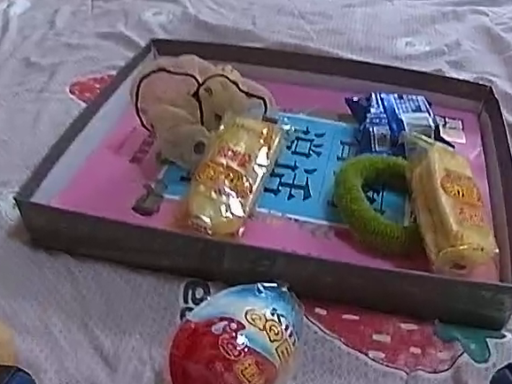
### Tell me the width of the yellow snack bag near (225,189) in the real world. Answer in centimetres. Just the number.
3.9

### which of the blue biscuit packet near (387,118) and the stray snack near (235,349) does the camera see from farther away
blue biscuit packet

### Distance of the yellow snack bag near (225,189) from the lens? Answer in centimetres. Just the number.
31.6

